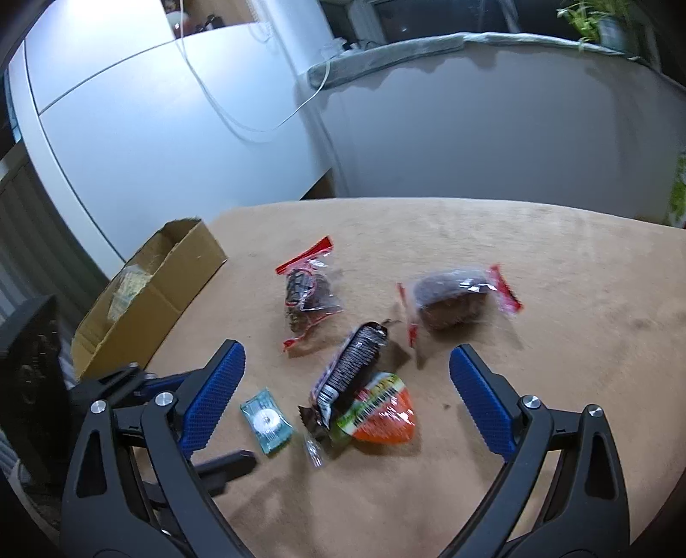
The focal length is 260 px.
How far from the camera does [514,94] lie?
15.62 inches

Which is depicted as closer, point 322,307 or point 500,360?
point 500,360

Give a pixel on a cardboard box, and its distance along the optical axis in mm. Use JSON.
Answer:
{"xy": [150, 292], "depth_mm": 228}

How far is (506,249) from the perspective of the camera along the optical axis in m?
0.189

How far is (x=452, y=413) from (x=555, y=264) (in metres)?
0.141

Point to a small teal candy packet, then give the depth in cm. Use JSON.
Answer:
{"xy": [266, 420], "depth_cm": 14.7}

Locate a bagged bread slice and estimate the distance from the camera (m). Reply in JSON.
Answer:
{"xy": [128, 287], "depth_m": 0.261}

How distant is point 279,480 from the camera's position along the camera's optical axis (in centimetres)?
11.9

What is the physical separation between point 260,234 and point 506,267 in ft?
0.950

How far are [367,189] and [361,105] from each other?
0.879 feet

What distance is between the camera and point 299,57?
573 millimetres

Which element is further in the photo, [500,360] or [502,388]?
[500,360]

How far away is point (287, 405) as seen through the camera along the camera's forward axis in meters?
0.158

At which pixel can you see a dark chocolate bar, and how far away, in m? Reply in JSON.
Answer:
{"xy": [350, 365], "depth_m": 0.137}

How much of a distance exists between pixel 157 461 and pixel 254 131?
2.079 ft

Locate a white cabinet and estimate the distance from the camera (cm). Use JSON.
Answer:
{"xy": [171, 128], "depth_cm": 35.8}

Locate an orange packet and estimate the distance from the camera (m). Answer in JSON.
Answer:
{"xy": [381, 414], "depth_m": 0.120}

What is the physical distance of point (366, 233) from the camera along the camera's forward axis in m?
0.263

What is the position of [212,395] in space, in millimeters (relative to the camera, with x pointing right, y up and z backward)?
(-47, -44, -78)

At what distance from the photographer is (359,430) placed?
117 millimetres

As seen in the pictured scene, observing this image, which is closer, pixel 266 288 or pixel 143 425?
pixel 143 425

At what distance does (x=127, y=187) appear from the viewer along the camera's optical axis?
0.312 metres

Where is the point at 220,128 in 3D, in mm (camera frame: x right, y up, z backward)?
(-259, 298, -451)
